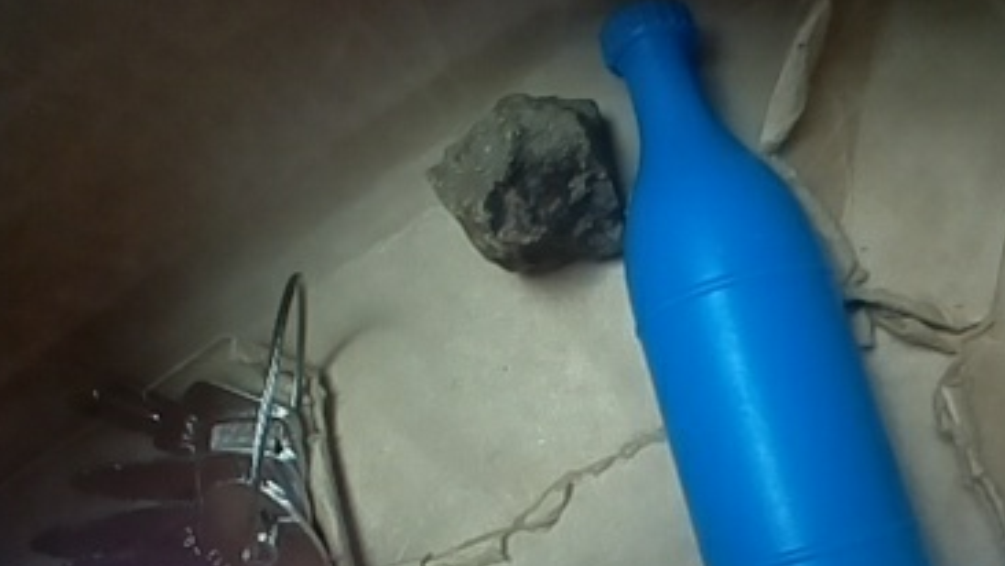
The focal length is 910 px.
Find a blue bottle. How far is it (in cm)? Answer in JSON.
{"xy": [759, 369], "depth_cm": 13.3}
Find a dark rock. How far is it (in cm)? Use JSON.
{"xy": [528, 179], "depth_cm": 14.4}
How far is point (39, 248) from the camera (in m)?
0.16
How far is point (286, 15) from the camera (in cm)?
15.7
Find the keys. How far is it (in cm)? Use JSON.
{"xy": [226, 504], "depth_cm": 17.1}
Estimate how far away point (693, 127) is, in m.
0.15
